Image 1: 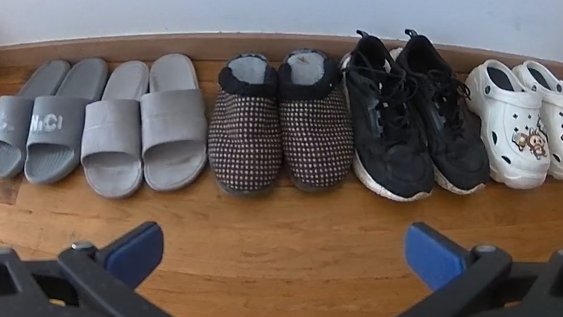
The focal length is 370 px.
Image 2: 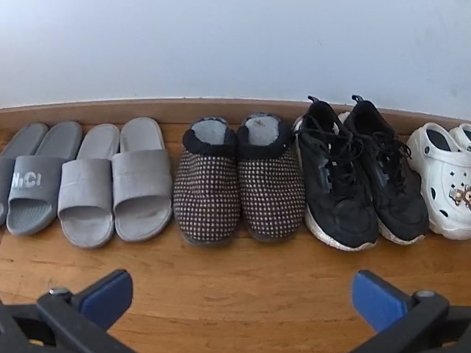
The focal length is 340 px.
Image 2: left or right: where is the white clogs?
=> Right.
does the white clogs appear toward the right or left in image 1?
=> Right.
